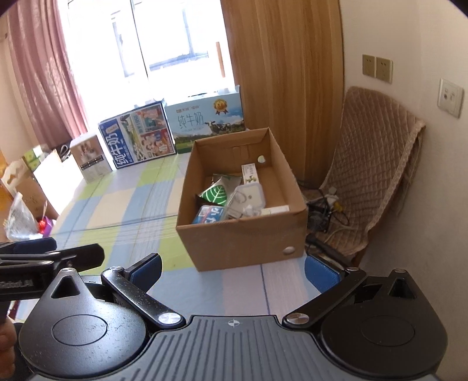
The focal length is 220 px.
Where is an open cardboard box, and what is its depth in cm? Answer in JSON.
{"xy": [243, 240], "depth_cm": 36.3}
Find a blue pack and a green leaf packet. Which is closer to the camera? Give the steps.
Blue pack: at (210, 214), depth ≈ 41.1 cm
Green leaf packet: at (216, 195), depth ≈ 49.8 cm
Depths: 41.1 < 49.8
Answer: blue pack
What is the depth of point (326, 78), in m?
0.785
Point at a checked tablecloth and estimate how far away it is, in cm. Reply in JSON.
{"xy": [117, 211], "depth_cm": 62.0}
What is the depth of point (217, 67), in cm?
108.6
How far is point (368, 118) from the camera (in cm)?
64.7
